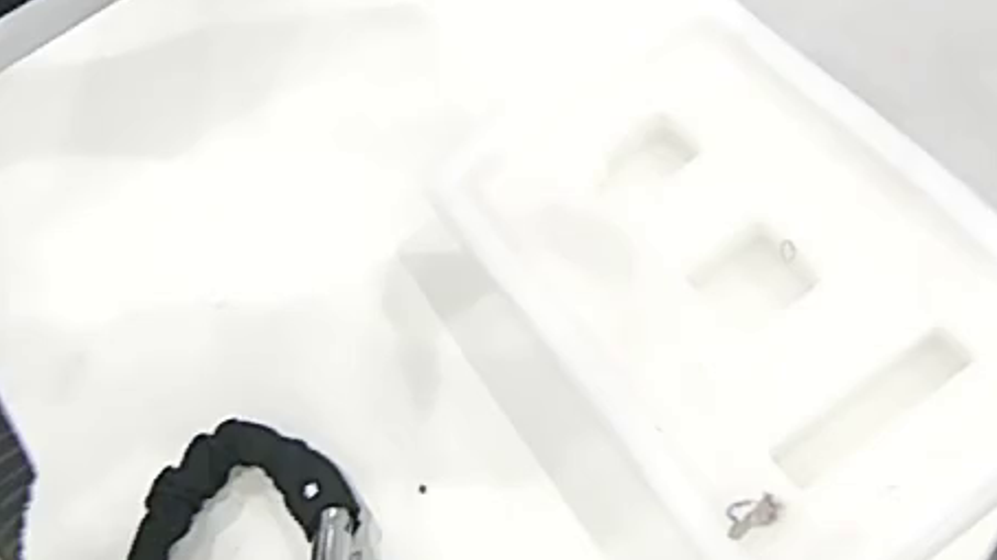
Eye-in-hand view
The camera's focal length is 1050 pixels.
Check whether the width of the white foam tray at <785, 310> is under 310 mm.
yep
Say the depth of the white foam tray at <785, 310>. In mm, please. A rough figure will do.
Looks like 498 mm.
